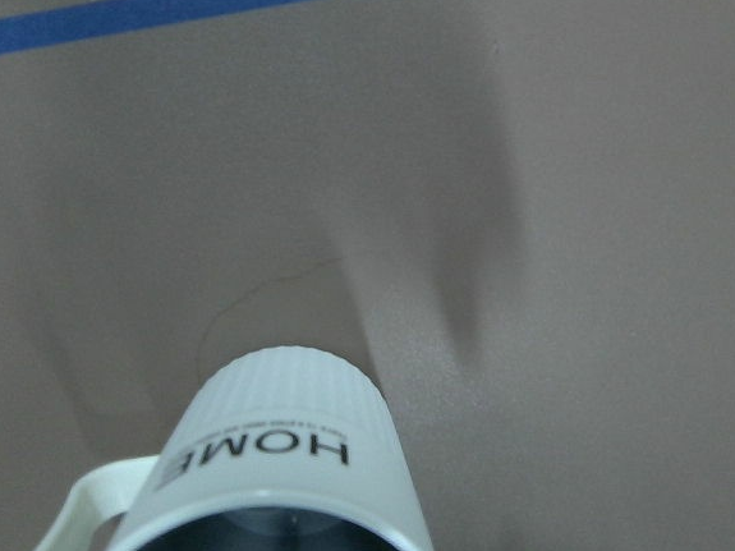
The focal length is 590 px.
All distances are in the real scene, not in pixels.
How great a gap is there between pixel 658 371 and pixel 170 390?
0.182m

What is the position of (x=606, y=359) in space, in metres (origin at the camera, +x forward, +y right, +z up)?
(0.221, 0.090, -0.032)

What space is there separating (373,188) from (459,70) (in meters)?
0.048

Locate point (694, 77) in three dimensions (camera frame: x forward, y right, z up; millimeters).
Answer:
(200, 113, 69)

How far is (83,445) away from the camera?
0.706 feet

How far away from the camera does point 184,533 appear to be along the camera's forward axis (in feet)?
0.639

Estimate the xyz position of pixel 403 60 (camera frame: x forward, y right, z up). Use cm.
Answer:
(19.3, 1.2, 7.1)

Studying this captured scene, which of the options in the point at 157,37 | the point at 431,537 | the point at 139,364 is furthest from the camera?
the point at 431,537

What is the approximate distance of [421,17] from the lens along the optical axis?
0.626ft

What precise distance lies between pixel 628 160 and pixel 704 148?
0.094ft

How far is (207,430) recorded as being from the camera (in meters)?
0.152

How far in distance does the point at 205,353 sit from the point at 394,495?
10.0 cm

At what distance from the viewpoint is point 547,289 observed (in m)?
0.214

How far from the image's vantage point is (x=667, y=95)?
0.660ft

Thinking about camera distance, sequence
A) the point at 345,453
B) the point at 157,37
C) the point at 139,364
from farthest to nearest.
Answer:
1. the point at 139,364
2. the point at 157,37
3. the point at 345,453

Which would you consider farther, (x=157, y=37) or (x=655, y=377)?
(x=655, y=377)

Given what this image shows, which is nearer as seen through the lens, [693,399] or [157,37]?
[157,37]

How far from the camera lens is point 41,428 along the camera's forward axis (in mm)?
213

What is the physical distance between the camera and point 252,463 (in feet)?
0.423

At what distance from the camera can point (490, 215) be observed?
0.677ft

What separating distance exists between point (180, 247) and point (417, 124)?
90mm

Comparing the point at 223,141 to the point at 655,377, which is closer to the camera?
the point at 223,141

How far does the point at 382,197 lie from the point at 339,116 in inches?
1.20
